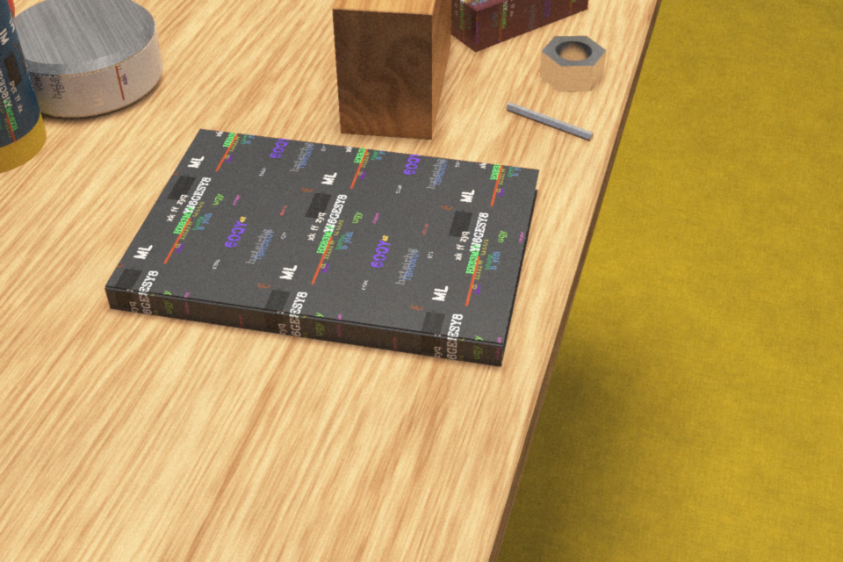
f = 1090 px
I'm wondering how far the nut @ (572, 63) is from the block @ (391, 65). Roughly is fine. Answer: approximately 11 centimetres
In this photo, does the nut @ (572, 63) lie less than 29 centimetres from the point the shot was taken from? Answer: no
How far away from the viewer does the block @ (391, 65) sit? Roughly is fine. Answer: approximately 55 centimetres
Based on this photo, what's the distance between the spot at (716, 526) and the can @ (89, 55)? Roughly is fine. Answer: approximately 105 centimetres
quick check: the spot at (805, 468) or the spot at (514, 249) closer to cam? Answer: the spot at (514, 249)
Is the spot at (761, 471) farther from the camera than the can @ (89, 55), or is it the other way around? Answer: the spot at (761, 471)
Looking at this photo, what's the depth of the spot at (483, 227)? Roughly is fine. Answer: approximately 51 centimetres
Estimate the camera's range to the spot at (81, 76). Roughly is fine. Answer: approximately 58 centimetres
